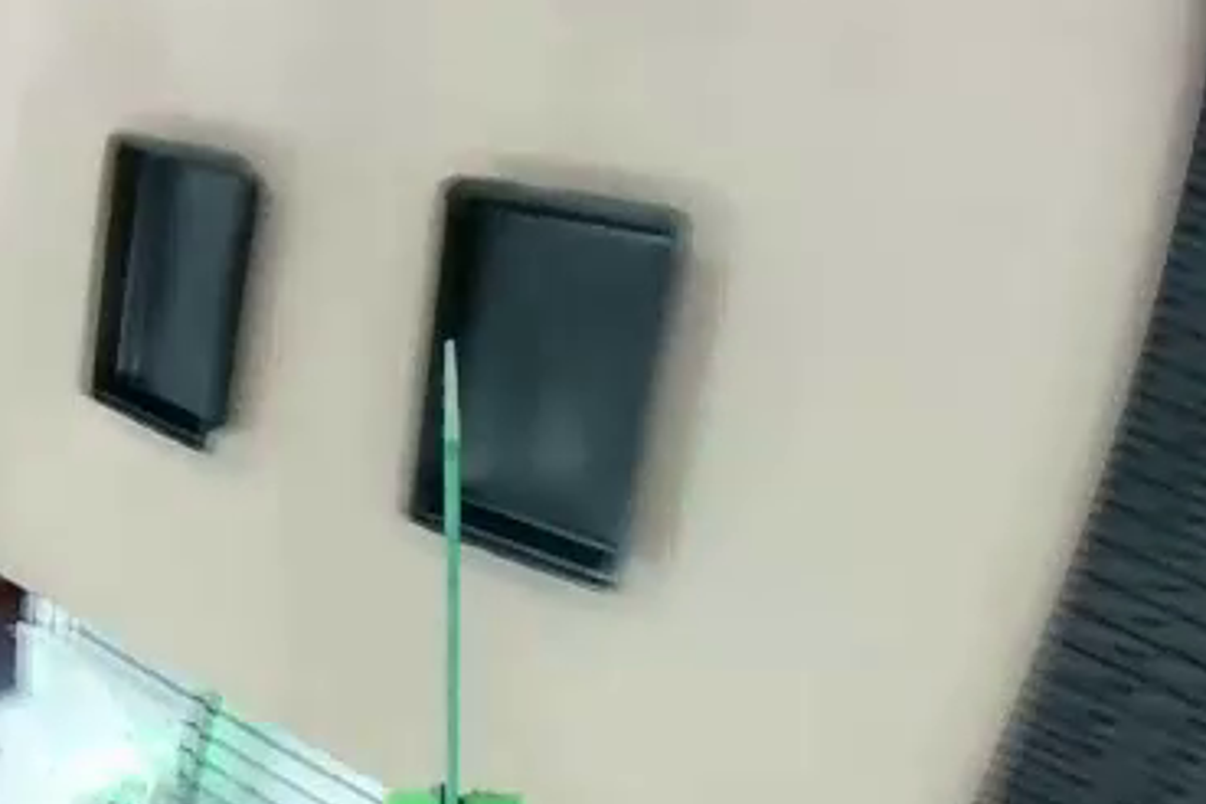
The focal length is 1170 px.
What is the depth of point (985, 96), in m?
0.45
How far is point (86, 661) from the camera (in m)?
1.13
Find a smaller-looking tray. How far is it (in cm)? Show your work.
Pixel: (184, 204)
Endpoints: (148, 426), (188, 148)
Size in pixels = sqrt((188 - 148)^2 + (426 - 148)^2) = 281 px
Real size ≈ 18.9 cm
Distance from the camera = focal length * real size / size in pixels = 1170 * 18.9 / 281 = 78.7 cm
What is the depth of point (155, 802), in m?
1.10
